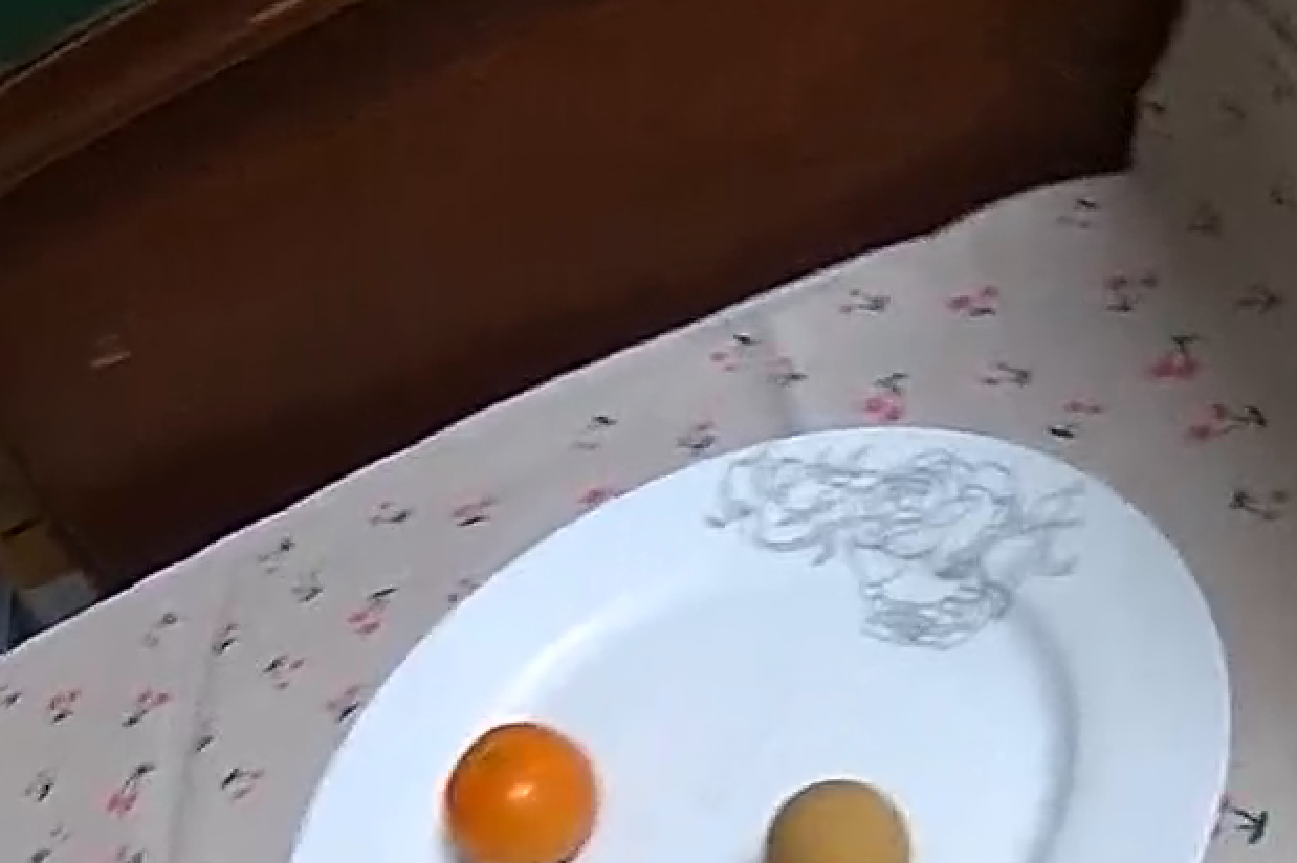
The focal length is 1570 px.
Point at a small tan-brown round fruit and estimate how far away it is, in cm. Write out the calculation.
Position in the image: (843, 828)
Opposite edges: (772, 819), (911, 844)
Size in the image = sqrt((911 - 772)**2 + (844 - 819)**2) = 141 px
Real size ~ 2.5 cm
Distance from the camera = focal length * real size / size in the image = 1570 * 2.5 / 141 = 27.8 cm
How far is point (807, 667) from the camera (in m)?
0.338
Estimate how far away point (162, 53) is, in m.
0.386
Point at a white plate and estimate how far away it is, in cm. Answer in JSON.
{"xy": [948, 621], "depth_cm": 33.2}
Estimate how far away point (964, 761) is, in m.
0.302
